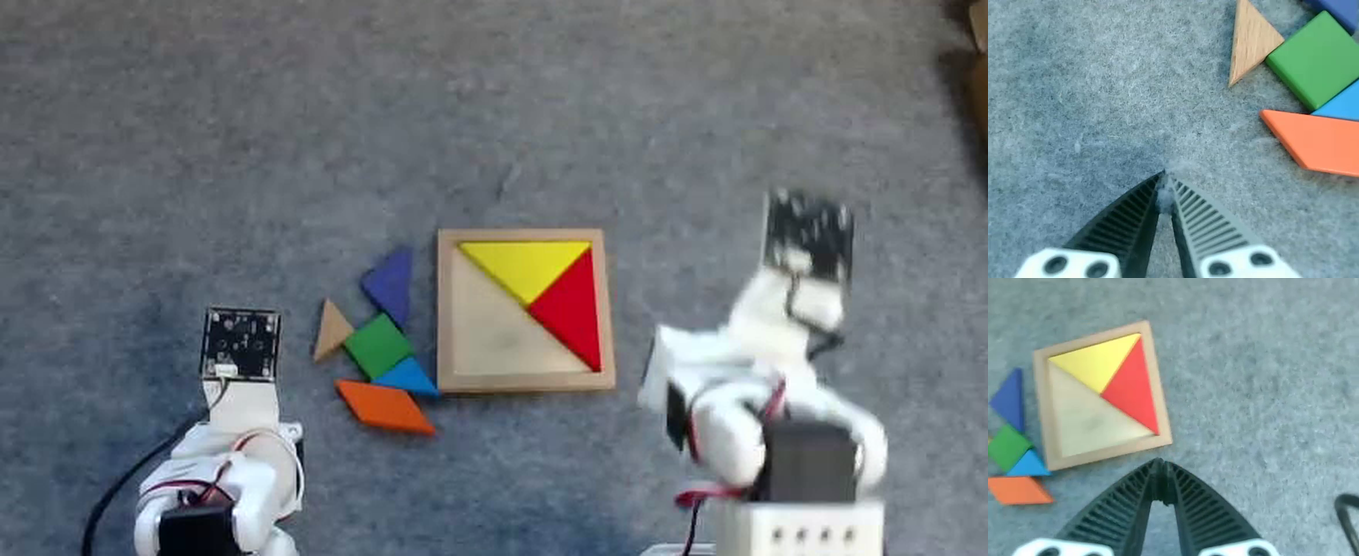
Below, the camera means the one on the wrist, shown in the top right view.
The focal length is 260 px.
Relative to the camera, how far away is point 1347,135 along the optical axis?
0.117 m

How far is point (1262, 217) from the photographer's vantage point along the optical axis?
0.417 ft

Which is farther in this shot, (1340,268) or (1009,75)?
(1009,75)

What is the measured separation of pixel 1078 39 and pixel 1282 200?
0.450ft

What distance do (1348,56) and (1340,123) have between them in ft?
0.105

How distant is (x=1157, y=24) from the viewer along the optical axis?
0.466ft

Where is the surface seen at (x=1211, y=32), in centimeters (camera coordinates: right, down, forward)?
(2.0, -5.6, 13.8)

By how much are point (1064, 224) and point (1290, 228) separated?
4.47 inches

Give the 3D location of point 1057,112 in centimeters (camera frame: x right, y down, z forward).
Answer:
(-6.3, -1.5, 14.4)

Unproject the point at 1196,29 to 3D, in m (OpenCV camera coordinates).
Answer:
(0.012, -0.059, 0.139)

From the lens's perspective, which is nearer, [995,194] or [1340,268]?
[1340,268]

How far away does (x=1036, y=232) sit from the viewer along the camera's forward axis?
0.456ft

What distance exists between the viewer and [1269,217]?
0.127 meters

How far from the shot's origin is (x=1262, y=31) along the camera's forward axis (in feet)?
0.417

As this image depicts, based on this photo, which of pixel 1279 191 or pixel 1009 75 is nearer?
pixel 1279 191

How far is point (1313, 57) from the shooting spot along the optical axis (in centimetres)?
12.3

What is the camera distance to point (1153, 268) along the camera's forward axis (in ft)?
0.427

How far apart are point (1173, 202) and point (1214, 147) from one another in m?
0.038

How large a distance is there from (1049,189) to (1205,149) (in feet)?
0.282

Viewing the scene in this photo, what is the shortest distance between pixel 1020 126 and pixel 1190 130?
0.094 m

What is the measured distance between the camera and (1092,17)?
0.146 m
